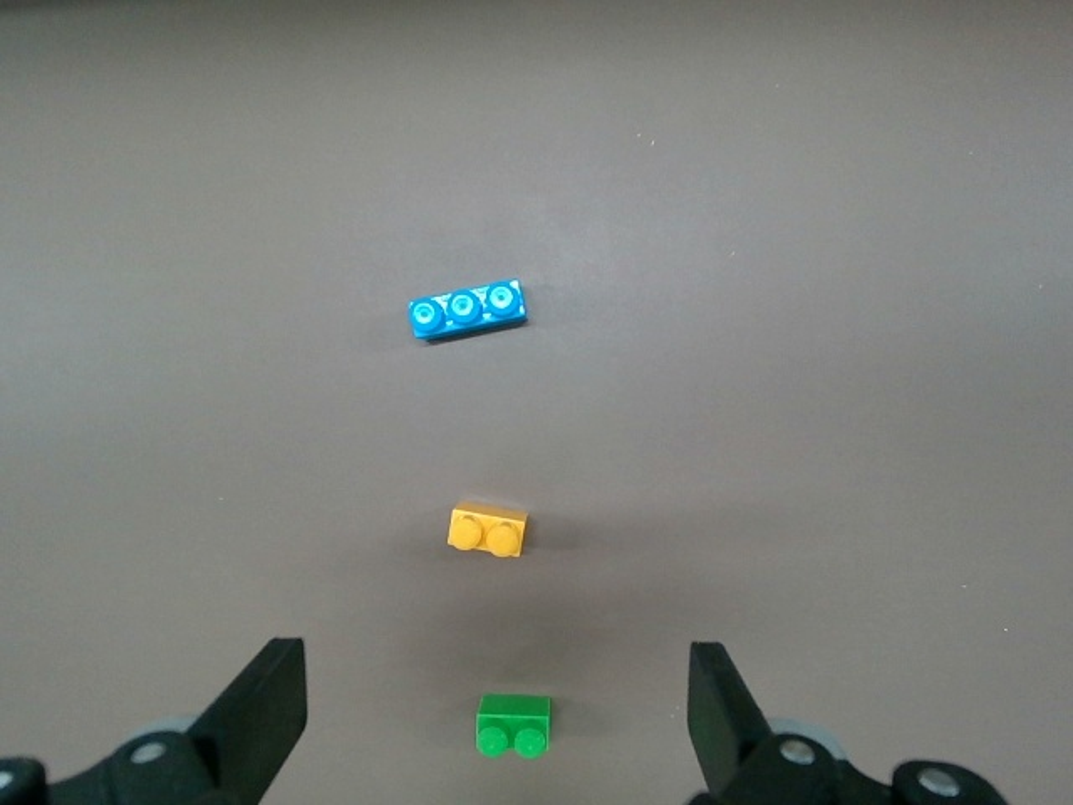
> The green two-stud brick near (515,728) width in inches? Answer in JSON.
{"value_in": 2.5}
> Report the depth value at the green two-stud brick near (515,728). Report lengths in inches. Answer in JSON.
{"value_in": 21.7}
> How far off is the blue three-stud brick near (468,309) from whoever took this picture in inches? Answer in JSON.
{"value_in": 21.0}
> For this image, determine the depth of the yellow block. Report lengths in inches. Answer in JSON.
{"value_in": 21.4}
